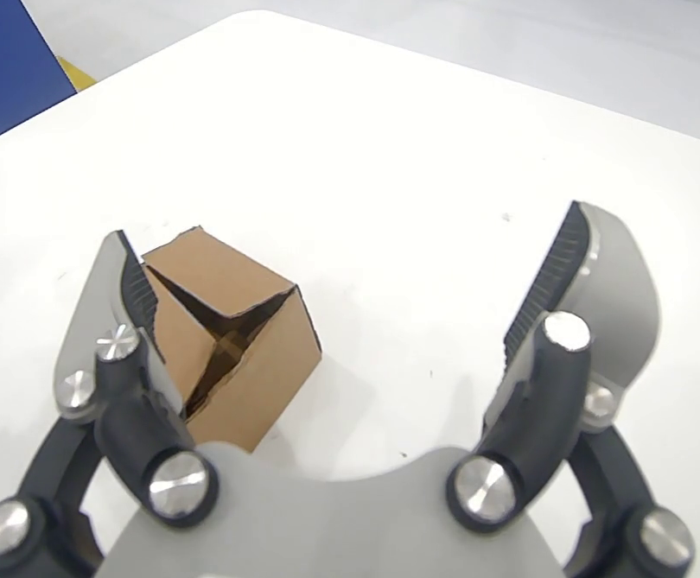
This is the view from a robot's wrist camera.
Which is closer: point <577, 3>, the carton at <245, 366>? Tell me briefly.
It looks like the carton at <245, 366> is nearer.
Which one is more distant from the lens: point <226, 256> or point <658, 222>? Tell me briefly.
Probably point <658, 222>.
Point <416, 404> farther than point <124, 318> by? (in inches) Tell me briefly.
6.6 inches more distance.
Camera-to-point <673, 51> range? (in inches) Tell me briefly.
I'd estimate 62.8 inches.
How far is point <219, 324> from me, looking through this camera? (in inches) Tell me briefly.
Around 7.1 inches.
